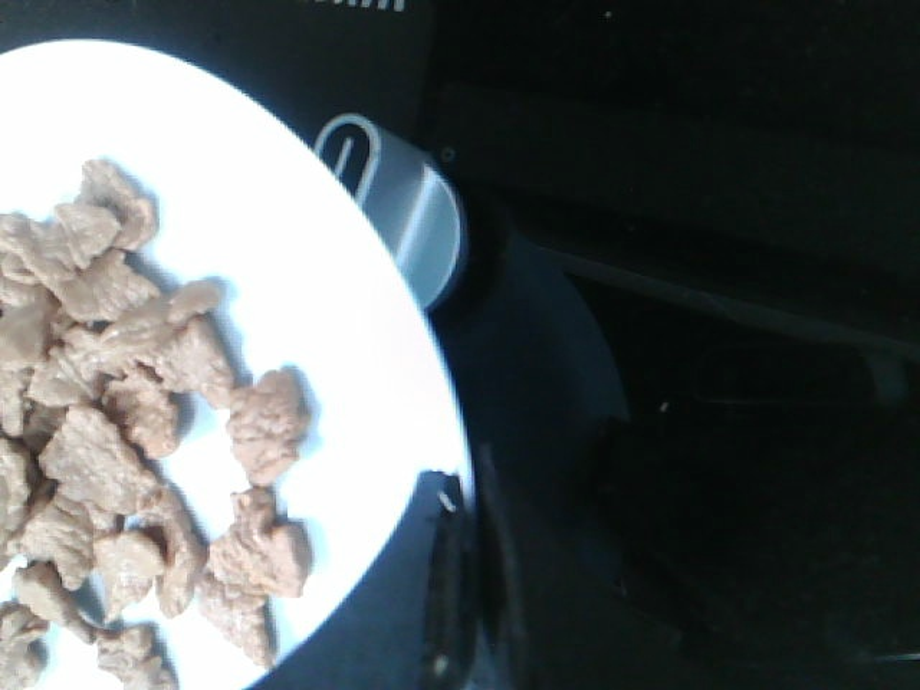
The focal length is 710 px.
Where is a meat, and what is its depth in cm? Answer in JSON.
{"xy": [269, 420], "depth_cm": 14.4}
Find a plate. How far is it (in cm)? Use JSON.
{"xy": [256, 216], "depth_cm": 13.9}
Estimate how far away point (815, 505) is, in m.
0.140
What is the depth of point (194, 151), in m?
0.140
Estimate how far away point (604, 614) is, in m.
0.070
